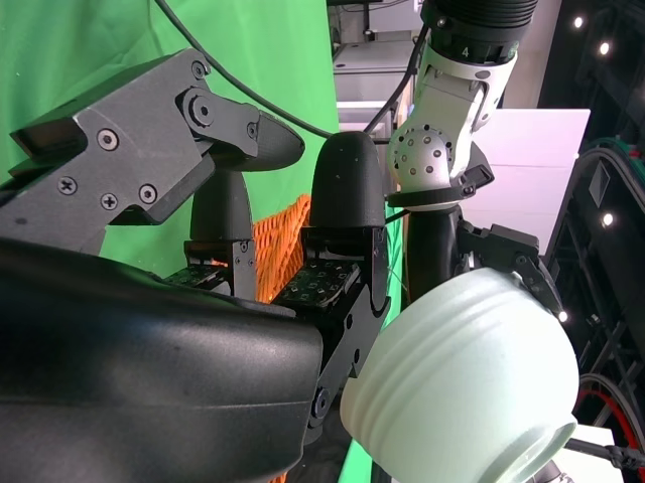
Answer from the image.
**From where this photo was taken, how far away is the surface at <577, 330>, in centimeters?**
It's roughly 502.0 centimeters from the lens.

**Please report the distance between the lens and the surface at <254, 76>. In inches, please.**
It's about 18.3 inches away.

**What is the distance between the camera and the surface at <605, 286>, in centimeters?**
Depth: 464.0 centimeters.

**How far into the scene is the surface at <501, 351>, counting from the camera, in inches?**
9.9 inches or so.

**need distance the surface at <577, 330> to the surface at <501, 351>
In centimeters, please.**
Best guess: 581.0 centimeters.

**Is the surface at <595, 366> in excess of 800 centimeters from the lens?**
No.

